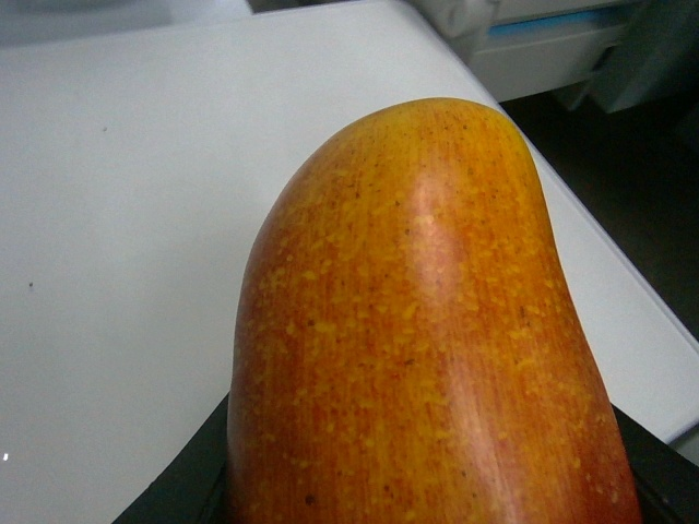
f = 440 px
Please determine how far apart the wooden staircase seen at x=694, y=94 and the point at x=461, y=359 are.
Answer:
I can't find the wooden staircase in this picture.
